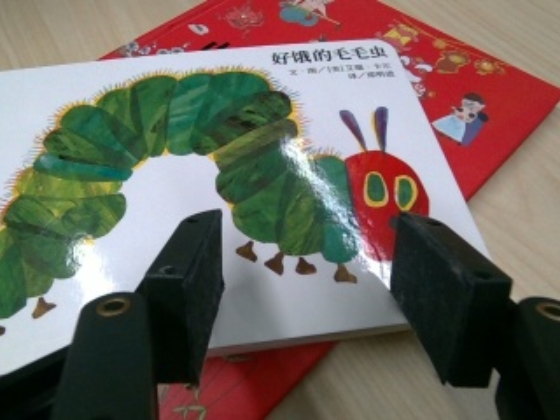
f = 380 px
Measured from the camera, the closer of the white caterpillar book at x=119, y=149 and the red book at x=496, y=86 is the white caterpillar book.
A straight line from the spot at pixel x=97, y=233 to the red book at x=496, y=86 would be 17.6 cm long.
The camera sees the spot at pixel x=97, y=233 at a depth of 12.1 cm.
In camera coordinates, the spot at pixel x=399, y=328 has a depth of 9.6 cm.
